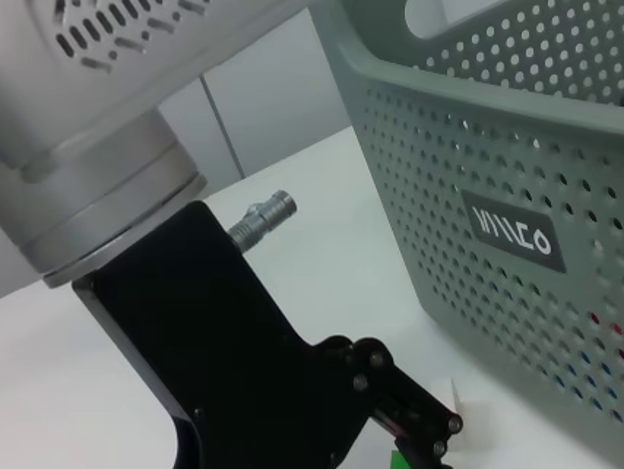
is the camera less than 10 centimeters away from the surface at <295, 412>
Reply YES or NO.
NO
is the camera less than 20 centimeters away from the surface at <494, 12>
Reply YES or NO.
NO
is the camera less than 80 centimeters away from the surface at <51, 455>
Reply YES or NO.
YES
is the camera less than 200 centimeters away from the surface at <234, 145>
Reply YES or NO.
YES
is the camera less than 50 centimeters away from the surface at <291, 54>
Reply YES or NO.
NO
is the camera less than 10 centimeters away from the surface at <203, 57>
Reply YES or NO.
NO
